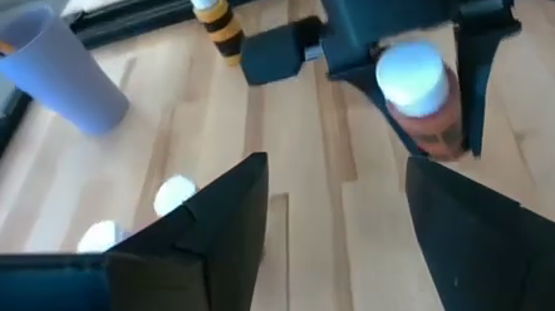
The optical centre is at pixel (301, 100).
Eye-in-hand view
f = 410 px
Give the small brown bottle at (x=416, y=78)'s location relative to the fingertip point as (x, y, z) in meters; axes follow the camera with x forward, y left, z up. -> (0.051, -0.035, 0.028)
